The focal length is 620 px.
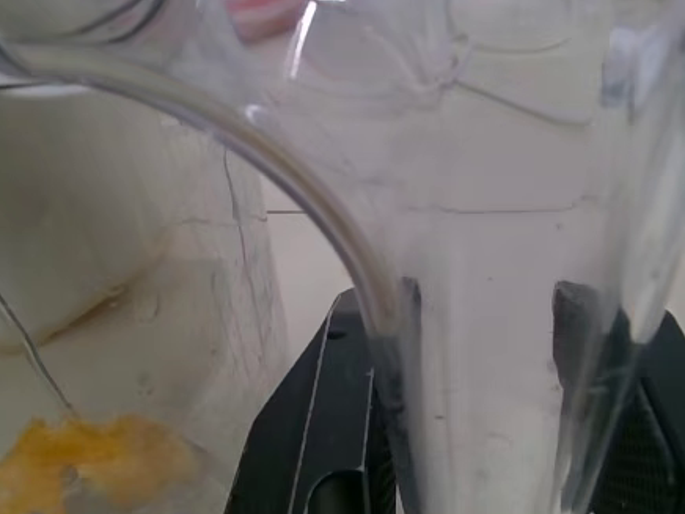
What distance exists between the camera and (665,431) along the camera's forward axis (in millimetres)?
62

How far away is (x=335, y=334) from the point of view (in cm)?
7.6

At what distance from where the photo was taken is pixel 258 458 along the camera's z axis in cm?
6.2

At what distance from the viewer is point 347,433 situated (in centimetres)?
6.4

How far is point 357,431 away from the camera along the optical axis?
65mm

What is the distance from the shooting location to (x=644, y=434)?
63 millimetres

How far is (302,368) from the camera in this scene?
0.072 meters

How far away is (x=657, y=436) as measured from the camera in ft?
0.201

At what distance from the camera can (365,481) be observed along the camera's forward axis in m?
0.061
